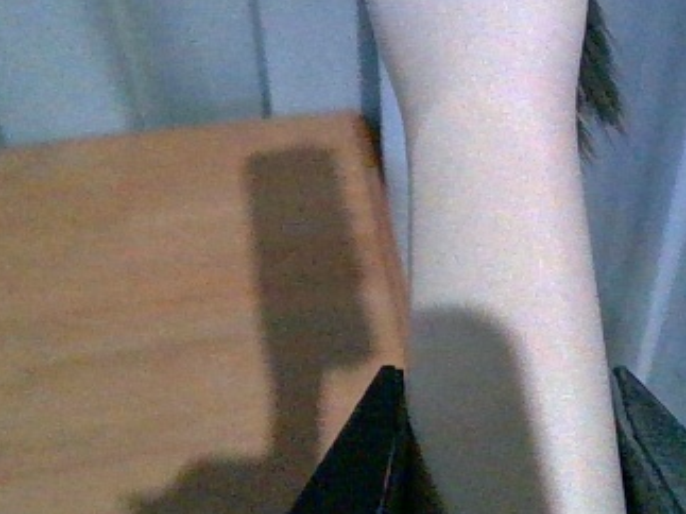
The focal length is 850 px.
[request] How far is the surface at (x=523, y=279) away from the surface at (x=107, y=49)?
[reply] Approximately 56.5 cm.
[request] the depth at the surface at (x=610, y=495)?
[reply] Approximately 8.0 cm.
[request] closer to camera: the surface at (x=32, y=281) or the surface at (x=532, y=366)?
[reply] The surface at (x=532, y=366).
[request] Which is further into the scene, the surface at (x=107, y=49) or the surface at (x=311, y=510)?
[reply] The surface at (x=107, y=49).
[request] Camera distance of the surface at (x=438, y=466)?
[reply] Approximately 8.4 cm.
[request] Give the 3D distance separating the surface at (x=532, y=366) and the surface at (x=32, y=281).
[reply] Approximately 49.3 cm.
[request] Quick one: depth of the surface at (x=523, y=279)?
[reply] Approximately 8.7 cm.
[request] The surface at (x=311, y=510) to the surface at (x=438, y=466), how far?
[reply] Approximately 1.5 cm.
